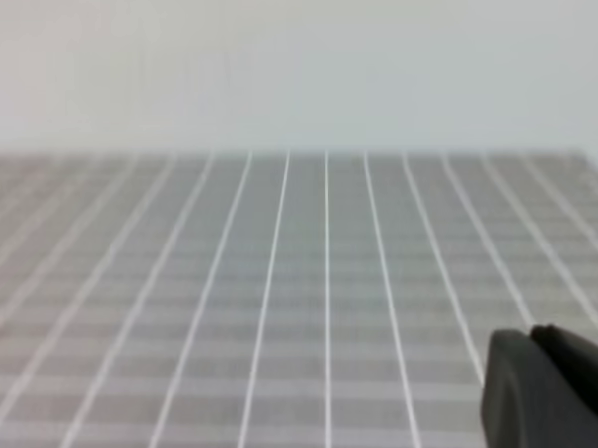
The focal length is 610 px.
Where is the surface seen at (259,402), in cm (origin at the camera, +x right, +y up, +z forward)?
(-2.3, -10.4, 35.0)

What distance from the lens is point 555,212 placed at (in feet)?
1.89

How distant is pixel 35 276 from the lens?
0.47 metres

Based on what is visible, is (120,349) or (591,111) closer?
(120,349)

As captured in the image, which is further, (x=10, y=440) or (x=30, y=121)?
(x=30, y=121)

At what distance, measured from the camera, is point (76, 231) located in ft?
1.81

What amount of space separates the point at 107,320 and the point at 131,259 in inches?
3.51

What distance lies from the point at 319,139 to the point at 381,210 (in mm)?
159

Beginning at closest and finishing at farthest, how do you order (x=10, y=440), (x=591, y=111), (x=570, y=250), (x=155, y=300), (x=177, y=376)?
1. (x=10, y=440)
2. (x=177, y=376)
3. (x=155, y=300)
4. (x=570, y=250)
5. (x=591, y=111)

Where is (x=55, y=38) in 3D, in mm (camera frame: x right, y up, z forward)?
(-261, 198, 661)

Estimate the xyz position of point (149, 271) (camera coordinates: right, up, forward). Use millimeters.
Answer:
(-119, -38, 484)

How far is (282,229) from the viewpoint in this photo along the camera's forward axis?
1.814 ft

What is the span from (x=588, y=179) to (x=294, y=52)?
336 mm

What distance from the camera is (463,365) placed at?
0.38 m

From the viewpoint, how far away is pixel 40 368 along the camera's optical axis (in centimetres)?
37.7

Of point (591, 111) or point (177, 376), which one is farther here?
point (591, 111)

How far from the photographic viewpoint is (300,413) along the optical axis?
0.34 metres

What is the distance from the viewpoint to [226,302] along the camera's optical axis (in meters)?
0.45

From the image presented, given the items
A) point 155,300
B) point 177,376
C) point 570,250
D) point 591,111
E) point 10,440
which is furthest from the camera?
point 591,111

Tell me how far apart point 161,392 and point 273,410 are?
0.226 ft

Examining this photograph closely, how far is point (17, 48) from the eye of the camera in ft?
2.20

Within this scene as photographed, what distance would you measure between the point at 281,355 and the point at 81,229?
0.26 meters

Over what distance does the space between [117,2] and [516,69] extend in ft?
1.39
